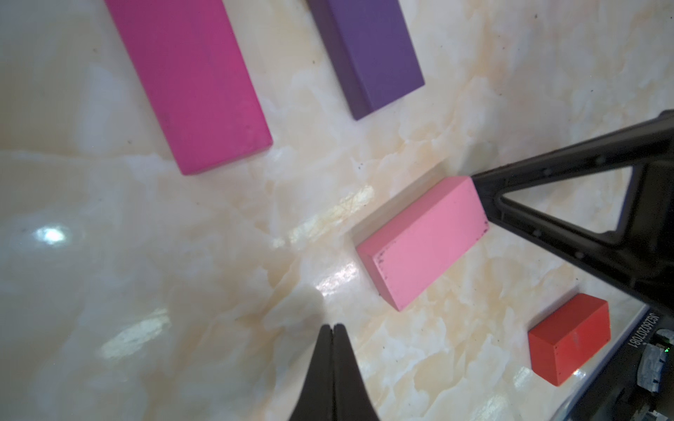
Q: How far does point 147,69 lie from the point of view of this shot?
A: 6.3 centimeters
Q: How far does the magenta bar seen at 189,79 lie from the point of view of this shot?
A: 6.7 centimeters
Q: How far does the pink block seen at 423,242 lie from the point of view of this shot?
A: 9.7 centimeters
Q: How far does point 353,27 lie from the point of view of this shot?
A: 8.3 centimeters
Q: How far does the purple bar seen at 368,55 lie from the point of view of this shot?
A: 8.6 centimeters
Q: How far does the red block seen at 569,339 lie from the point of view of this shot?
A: 14.7 centimeters
